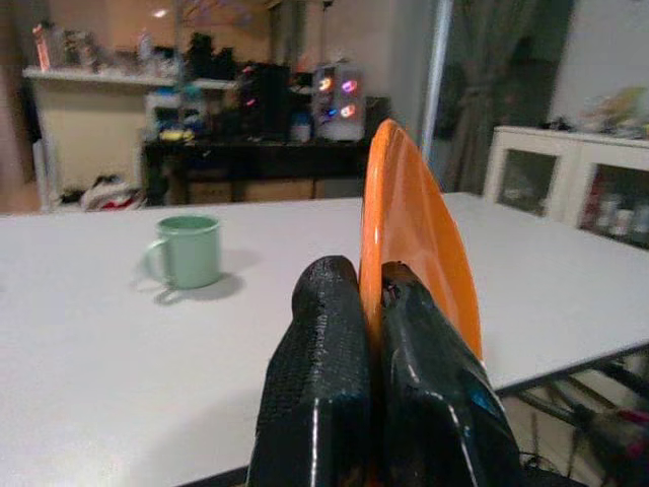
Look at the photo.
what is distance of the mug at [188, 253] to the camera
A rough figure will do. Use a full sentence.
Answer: The mug at [188, 253] sits 20 inches from the camera.
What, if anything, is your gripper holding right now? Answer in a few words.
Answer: An orange plate or shallow dish
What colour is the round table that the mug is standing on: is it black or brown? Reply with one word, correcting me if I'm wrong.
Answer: White
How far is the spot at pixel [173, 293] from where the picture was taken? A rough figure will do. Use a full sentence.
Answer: The spot at pixel [173, 293] is at a depth of 20 inches.
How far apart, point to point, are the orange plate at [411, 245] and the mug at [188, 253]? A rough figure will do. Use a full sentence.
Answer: In the real scene, the orange plate at [411, 245] and the mug at [188, 253] are separated by 15 inches, point to point.
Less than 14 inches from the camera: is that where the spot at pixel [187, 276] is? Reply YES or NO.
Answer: NO
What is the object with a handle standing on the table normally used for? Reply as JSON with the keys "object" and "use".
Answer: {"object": "mug", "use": "drinking hot or cold beverages"}
